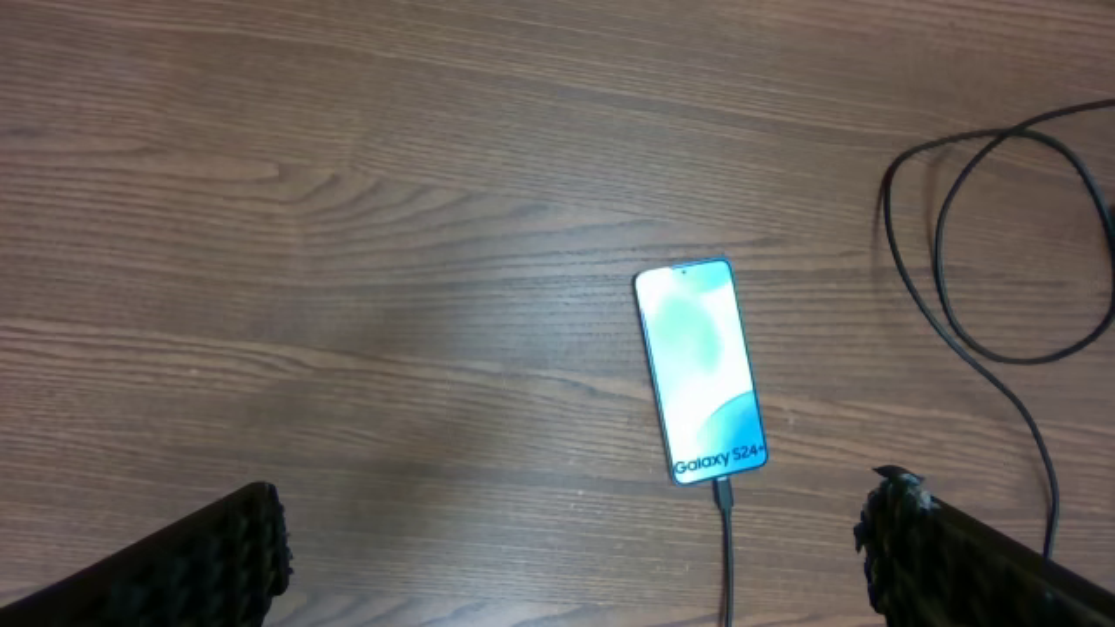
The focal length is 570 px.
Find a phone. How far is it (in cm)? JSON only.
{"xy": [690, 316], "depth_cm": 41.5}
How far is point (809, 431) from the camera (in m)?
0.433
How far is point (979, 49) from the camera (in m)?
0.475
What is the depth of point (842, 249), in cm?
44.6
